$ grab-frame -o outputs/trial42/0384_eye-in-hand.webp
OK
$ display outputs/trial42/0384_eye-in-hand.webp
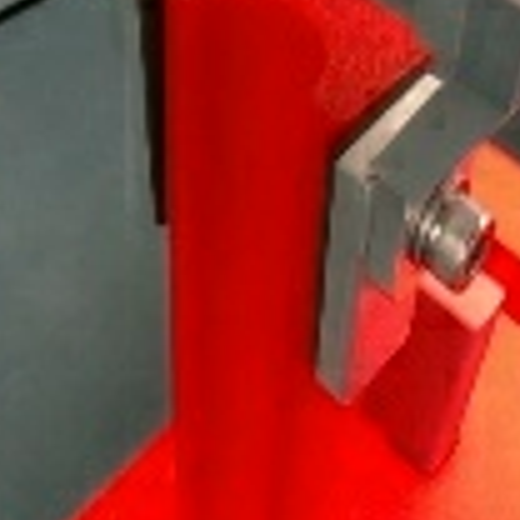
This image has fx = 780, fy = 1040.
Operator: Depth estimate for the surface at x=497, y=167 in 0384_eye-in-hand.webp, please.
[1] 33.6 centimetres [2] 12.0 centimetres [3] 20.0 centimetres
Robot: [1] 33.6 centimetres
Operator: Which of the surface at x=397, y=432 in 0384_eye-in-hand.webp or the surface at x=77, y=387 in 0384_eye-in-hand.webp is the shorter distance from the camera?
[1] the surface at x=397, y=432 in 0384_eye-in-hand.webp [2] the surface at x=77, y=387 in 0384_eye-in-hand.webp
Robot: [1] the surface at x=397, y=432 in 0384_eye-in-hand.webp
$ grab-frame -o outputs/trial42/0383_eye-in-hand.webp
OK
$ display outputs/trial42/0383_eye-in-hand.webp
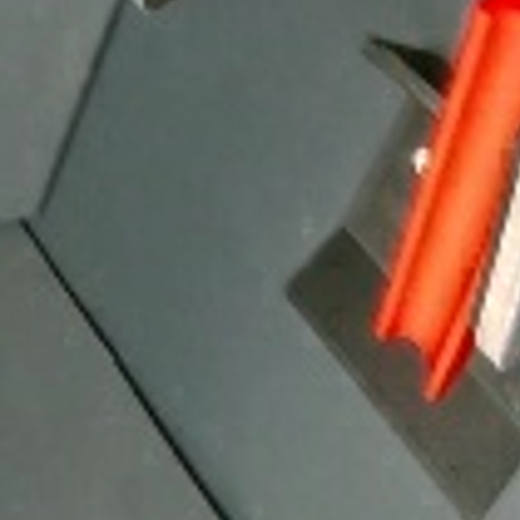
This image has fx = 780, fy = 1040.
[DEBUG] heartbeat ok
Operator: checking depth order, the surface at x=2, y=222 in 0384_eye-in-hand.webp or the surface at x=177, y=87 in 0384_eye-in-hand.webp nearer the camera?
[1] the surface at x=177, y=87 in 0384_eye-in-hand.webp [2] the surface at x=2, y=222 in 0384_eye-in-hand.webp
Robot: [1] the surface at x=177, y=87 in 0384_eye-in-hand.webp
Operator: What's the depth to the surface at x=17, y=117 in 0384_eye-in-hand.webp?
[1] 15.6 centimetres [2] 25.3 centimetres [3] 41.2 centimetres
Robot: [3] 41.2 centimetres
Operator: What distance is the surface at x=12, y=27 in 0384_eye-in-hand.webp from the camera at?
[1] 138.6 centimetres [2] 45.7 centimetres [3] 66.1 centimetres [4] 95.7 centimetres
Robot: [2] 45.7 centimetres
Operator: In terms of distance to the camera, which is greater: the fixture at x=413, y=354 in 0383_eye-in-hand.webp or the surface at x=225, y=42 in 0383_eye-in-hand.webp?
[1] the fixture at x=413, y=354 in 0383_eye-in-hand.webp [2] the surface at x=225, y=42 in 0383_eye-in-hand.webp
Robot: [2] the surface at x=225, y=42 in 0383_eye-in-hand.webp
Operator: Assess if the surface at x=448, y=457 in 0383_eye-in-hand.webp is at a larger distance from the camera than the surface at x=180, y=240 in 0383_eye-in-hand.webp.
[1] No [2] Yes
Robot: [1] No
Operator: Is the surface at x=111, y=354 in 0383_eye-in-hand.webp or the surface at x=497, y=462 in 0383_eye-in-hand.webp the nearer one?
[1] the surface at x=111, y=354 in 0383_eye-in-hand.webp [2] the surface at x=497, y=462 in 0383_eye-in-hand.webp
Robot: [2] the surface at x=497, y=462 in 0383_eye-in-hand.webp
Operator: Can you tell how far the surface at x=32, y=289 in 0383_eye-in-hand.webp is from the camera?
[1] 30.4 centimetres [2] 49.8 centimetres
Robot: [2] 49.8 centimetres
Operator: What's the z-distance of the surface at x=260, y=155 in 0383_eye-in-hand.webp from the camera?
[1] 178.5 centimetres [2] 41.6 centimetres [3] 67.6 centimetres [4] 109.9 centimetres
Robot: [2] 41.6 centimetres
